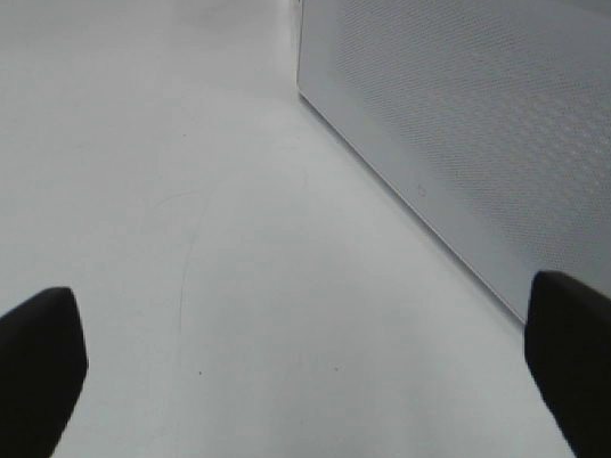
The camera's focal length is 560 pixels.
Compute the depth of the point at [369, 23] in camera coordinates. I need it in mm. Roughly 409 mm from the viewpoint.
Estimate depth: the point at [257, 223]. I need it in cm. Maybe 45.9 cm.
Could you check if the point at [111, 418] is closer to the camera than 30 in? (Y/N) Y
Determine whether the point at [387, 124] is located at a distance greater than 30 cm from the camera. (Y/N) Y
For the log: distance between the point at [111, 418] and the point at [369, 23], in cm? The distance is about 32.2 cm.
